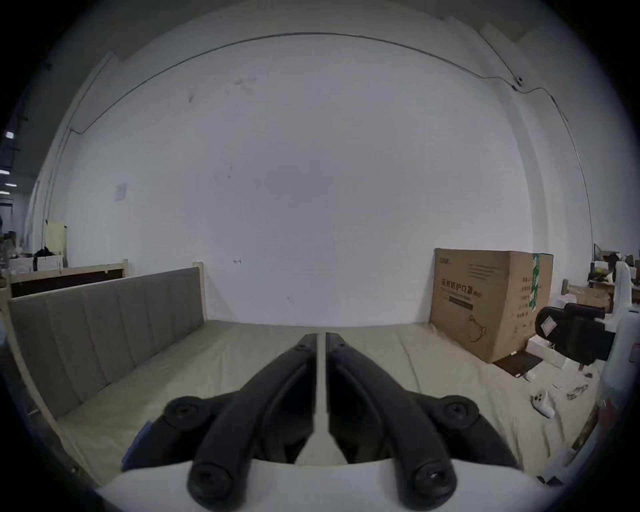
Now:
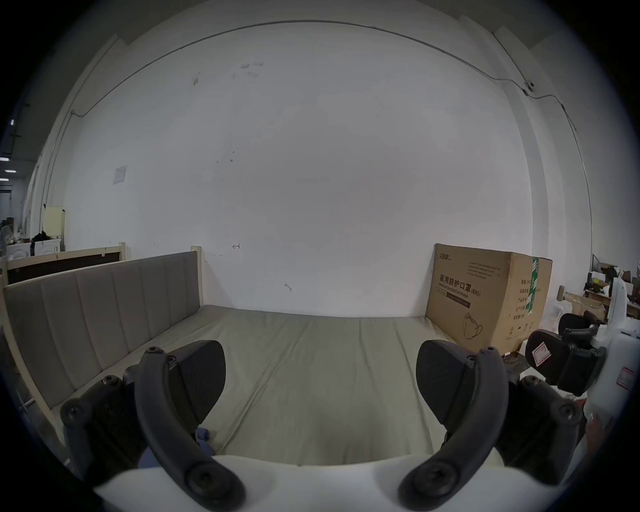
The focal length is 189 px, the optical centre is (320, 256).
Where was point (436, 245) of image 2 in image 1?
[436, 250]
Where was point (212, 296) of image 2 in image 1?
[215, 311]
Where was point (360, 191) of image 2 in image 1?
[357, 201]
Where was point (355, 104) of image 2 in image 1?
[347, 115]
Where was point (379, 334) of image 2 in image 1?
[383, 342]
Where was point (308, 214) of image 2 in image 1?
[306, 226]
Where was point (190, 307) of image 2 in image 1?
[193, 322]
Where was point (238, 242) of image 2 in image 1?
[239, 257]
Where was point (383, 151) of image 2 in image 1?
[378, 160]
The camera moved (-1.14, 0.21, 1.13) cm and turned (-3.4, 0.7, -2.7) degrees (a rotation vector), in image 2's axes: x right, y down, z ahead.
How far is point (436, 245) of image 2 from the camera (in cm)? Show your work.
In image 1: (436, 250)
Lens distortion: too large to triangulate
Depth: about 109.4 cm
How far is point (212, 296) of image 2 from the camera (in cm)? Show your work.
In image 1: (215, 311)
Lens distortion: too large to triangulate
Depth: about 110.0 cm
